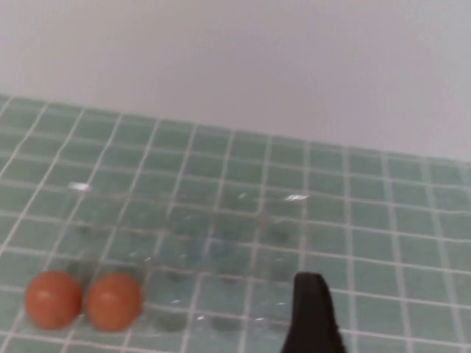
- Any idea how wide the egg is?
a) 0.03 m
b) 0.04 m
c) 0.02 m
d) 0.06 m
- b)
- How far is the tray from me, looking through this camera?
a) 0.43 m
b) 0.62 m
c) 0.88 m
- a)
